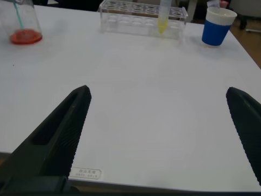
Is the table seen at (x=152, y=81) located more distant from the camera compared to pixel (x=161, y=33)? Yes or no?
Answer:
no
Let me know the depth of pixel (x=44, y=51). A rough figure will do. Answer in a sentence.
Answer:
The z-distance from the camera to pixel (x=44, y=51) is 432 mm.
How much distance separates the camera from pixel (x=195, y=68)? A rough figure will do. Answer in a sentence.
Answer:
Pixel (x=195, y=68) sits 403 mm from the camera.
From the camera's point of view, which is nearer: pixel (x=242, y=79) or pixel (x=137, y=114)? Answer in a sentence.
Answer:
For pixel (x=242, y=79) versus pixel (x=137, y=114), closer to the camera is pixel (x=137, y=114).
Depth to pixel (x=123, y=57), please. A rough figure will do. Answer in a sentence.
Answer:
Along the camera's viewing axis, pixel (x=123, y=57) is 426 mm out.
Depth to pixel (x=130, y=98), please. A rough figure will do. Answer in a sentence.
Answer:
The range from the camera to pixel (x=130, y=98) is 325 mm.
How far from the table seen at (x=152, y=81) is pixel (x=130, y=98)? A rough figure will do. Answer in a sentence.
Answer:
Taking depth into account, pixel (x=130, y=98) and the table seen at (x=152, y=81) are 68 mm apart.
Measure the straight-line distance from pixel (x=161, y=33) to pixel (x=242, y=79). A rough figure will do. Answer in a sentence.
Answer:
Pixel (x=242, y=79) lies at a distance from pixel (x=161, y=33) of about 254 mm.
